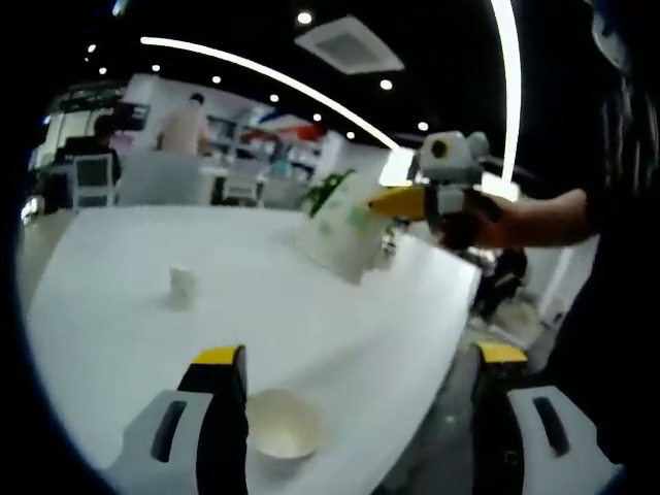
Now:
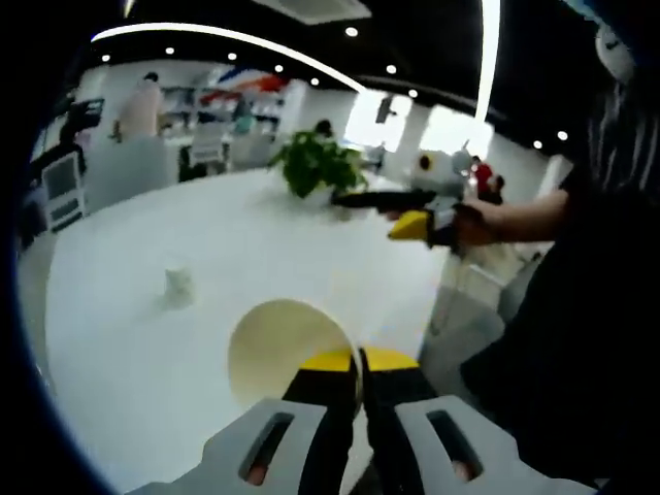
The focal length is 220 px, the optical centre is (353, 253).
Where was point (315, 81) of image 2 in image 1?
[350, 135]
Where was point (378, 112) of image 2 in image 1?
[409, 170]
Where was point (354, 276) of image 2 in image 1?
[368, 320]
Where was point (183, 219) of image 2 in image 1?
[204, 236]
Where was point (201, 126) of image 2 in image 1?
[239, 161]
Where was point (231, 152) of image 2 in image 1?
[264, 192]
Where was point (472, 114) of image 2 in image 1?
[499, 174]
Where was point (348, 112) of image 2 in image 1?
[380, 169]
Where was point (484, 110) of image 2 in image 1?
[510, 169]
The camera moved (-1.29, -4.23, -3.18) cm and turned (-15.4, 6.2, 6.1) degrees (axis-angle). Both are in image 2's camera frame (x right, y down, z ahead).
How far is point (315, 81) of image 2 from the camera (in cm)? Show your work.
Same point in image 1: (350, 135)
Lens distortion: too large to triangulate
Estimated depth ≈ 504.8 cm
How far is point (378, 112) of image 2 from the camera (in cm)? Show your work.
Same point in image 1: (409, 170)
Lens distortion: too large to triangulate
Estimated depth ≈ 198.9 cm
